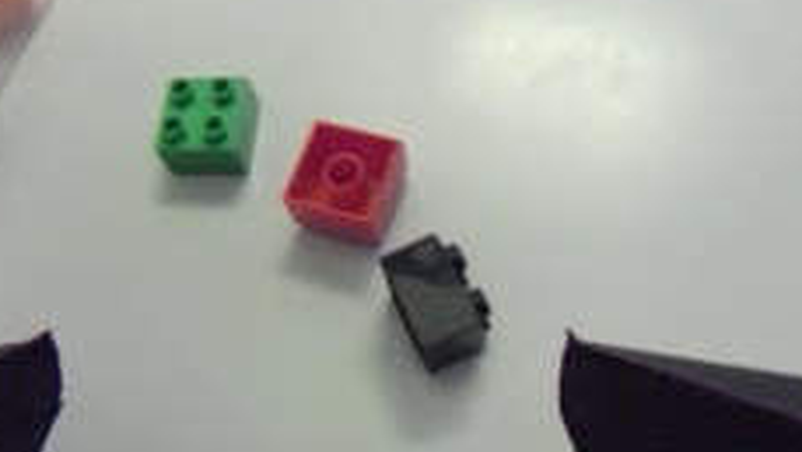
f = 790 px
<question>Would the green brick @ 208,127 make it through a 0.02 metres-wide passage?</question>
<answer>no</answer>
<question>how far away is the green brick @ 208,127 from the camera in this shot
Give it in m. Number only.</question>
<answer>0.283</answer>
